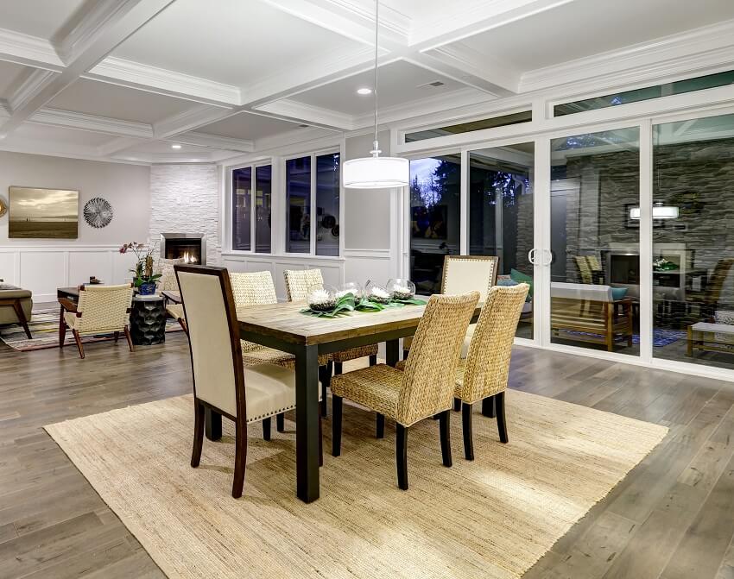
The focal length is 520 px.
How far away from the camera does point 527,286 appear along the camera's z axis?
275 cm

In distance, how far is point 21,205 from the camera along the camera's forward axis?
8656 mm

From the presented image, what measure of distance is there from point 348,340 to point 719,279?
11.3ft

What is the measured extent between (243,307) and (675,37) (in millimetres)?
3901

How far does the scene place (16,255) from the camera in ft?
28.3

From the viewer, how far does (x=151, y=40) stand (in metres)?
4.26

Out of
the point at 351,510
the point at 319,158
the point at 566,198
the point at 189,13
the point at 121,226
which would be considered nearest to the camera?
the point at 351,510

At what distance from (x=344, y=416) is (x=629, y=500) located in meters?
1.67

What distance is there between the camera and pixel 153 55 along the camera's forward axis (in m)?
4.61

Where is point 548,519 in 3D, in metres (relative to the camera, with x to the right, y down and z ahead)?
(0.73, 0.92, 2.10)

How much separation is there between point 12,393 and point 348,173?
2874mm

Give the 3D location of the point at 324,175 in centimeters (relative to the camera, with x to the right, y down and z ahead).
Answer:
(-64, -170, 780)

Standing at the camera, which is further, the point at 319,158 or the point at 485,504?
the point at 319,158

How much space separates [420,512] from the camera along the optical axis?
2.15 metres

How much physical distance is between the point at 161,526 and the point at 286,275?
2149mm

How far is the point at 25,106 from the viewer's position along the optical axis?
18.9ft

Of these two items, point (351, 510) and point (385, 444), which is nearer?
point (351, 510)

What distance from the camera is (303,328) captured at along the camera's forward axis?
7.70ft

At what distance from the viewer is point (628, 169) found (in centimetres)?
466

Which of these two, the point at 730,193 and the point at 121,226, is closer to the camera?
the point at 730,193

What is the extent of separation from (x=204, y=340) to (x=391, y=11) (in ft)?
9.01

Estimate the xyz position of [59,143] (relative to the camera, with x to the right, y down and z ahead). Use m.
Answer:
(-5.10, -2.42, 8.67)

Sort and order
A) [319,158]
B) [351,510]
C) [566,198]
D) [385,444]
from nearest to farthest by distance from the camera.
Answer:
[351,510]
[385,444]
[566,198]
[319,158]
